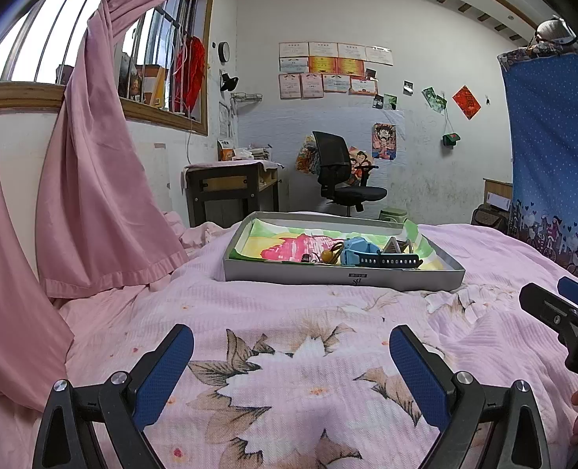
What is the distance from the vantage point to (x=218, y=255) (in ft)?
1.280

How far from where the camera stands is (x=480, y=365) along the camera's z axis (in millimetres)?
132

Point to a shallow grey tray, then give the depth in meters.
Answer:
(334,277), 0.287 meters

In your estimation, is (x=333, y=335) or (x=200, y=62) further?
(x=200, y=62)

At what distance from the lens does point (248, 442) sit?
0.094 meters

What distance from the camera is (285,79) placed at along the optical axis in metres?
2.025

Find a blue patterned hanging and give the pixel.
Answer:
(559,162)

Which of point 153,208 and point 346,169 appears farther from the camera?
point 346,169

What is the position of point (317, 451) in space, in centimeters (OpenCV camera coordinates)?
(1.5, 11.2, 8.7)

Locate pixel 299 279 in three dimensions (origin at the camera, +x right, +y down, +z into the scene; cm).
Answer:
(1.3, 5.4, 28.8)

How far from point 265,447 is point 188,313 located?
15.2 centimetres

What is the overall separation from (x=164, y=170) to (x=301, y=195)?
1.545 m

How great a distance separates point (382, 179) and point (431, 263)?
81.41 inches

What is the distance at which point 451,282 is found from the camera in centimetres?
29.1

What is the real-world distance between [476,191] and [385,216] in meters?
1.320

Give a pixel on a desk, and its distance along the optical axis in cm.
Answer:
[232, 185], 117.2 cm

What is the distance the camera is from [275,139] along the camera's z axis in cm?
219.8

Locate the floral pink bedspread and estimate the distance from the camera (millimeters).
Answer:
(295, 378), 138 millimeters

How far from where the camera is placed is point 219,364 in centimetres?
14.9

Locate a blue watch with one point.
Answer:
(358, 254)

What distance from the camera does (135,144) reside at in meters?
0.724

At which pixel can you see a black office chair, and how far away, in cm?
(343, 178), 213.0 cm

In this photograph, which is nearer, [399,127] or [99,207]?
[99,207]
